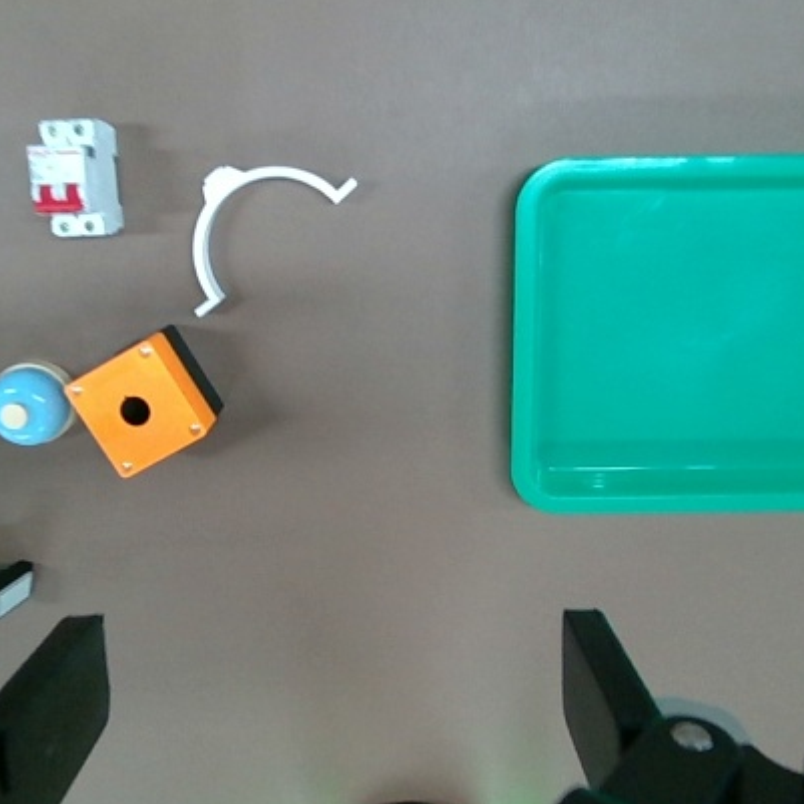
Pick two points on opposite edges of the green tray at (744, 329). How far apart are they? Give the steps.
Real size ≈ 26.2 cm
Edge pixels: (752, 157), (752, 510)
Size in the image = 510 − 157 = 353 px
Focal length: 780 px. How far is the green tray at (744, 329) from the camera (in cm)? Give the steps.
Distance = focal length × real size / size in the image = 780 × 26.2 / 353 = 57.9 cm
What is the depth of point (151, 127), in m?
0.557
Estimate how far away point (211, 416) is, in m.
0.562
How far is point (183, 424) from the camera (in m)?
0.539
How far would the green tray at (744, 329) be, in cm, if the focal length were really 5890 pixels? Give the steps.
Distance = focal length × real size / size in the image = 5890 × 26.2 / 353 = 437.2 cm
